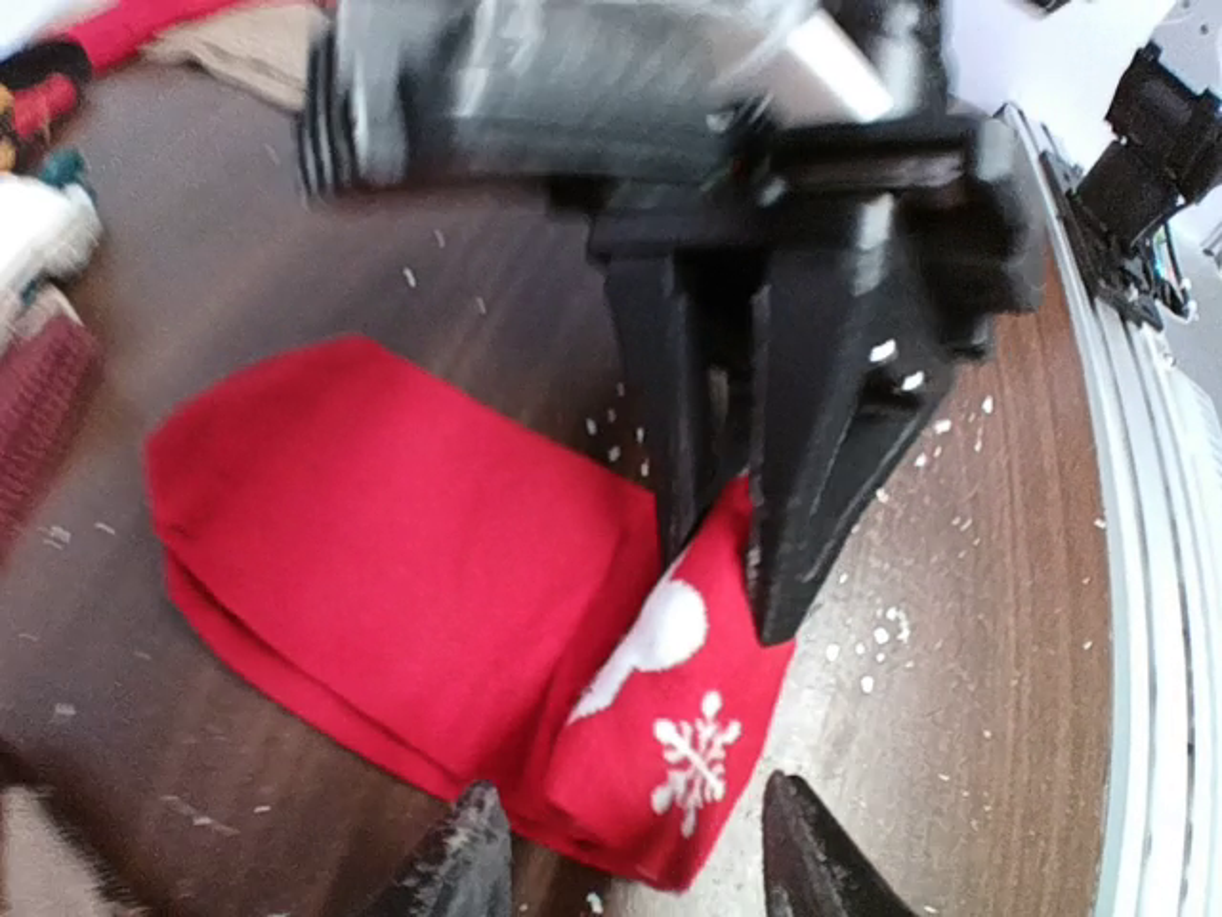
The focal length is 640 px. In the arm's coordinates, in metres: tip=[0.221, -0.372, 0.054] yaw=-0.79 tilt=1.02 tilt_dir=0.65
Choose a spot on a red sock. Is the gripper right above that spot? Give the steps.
Red sock: at (413, 568)
Spot straight below the gripper: (628, 807)
Offset right in the image ≈ -0.045 m
Offset up in the image ≈ 0.051 m
Image right, in the arm's axes = (cos(yaw), sin(yaw)) = (cos(-0.79), sin(-0.79)) = (0.704, -0.710)
Image up, in the arm's axes = (-sin(yaw), cos(yaw)) = (0.710, 0.704)
Move = offset right × image right + offset up × image up = -0.045 × (0.704, -0.710) + 0.051 × (0.710, 0.704) = (0.005, 0.068) m
Goal = tip + move = (0.221, -0.372) + (0.005, 0.068) = (0.226, -0.304) m
Length of the move = √(0.005² + 0.068²) = 0.068 m
Lined up (within 0.02 m)? 0.068 ≥ 0.02, so no
